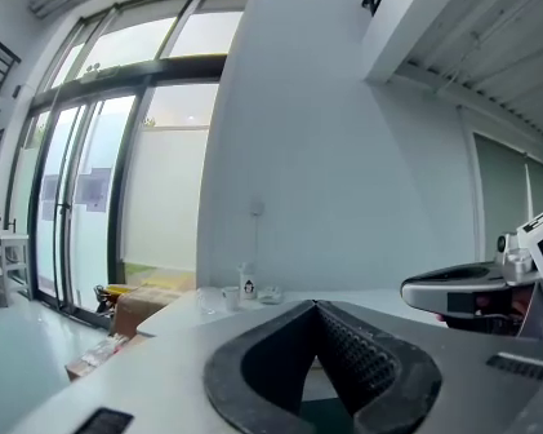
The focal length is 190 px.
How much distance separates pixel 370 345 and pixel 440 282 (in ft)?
0.47

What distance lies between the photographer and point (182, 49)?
1682 mm

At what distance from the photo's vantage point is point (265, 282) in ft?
3.92

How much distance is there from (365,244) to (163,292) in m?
1.30

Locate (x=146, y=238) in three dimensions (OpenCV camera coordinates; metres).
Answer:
(-1.069, 0.183, 1.577)

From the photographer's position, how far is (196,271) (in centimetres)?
120.4

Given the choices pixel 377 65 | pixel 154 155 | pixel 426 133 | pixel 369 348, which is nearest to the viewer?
pixel 369 348

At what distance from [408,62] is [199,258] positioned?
229.5cm

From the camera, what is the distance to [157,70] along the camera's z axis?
61.56 inches

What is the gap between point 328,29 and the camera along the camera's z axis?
1317 mm

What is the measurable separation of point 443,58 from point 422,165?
106.1 centimetres

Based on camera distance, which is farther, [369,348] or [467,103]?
[467,103]

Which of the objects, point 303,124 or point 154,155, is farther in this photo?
point 154,155

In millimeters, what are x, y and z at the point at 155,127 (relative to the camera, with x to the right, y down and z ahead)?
(-1111, -812, 1649)

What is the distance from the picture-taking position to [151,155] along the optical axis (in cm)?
162.5

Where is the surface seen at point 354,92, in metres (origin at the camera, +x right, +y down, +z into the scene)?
(0.612, -0.985, 1.261)

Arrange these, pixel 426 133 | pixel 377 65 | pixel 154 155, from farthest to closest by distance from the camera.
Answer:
pixel 154 155, pixel 426 133, pixel 377 65

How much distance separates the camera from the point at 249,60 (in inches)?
51.72

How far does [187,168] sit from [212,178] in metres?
0.50

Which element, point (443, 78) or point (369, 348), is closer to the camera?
point (369, 348)

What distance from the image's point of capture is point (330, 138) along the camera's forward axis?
48.86 inches

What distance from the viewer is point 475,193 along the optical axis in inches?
45.64

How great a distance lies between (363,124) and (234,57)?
1.17 metres
